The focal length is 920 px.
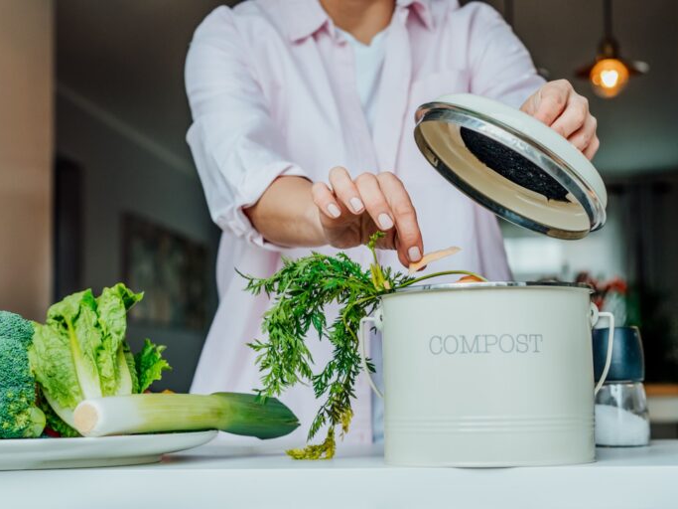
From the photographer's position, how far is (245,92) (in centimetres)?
131

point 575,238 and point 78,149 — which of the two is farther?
point 78,149

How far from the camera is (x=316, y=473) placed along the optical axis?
2.16 feet

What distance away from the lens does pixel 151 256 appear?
6.68 m

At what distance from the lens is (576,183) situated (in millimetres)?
698

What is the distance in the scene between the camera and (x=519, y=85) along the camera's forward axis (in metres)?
1.35

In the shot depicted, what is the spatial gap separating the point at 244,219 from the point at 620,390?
0.49m

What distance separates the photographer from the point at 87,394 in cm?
79

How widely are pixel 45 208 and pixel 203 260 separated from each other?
4.16 meters

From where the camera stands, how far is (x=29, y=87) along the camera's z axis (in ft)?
11.6

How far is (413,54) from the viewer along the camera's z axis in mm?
1465

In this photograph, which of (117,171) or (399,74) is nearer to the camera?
(399,74)

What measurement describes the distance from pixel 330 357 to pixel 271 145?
310mm

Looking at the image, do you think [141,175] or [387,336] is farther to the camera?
[141,175]

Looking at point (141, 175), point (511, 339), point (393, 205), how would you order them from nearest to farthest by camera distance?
point (511, 339)
point (393, 205)
point (141, 175)

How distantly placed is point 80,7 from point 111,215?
1.96 m

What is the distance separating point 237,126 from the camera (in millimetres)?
1217

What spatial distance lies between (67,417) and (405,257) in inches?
12.9

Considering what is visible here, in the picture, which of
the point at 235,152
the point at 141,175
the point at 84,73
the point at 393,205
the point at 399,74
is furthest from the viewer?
the point at 141,175

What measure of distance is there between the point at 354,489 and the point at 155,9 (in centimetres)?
421

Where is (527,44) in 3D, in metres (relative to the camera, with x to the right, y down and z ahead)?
(1.08, -1.20, 5.23)

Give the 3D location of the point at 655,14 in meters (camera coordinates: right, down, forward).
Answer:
(1.68, -1.27, 4.86)

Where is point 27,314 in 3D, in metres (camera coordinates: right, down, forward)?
(-1.15, 0.22, 3.40)
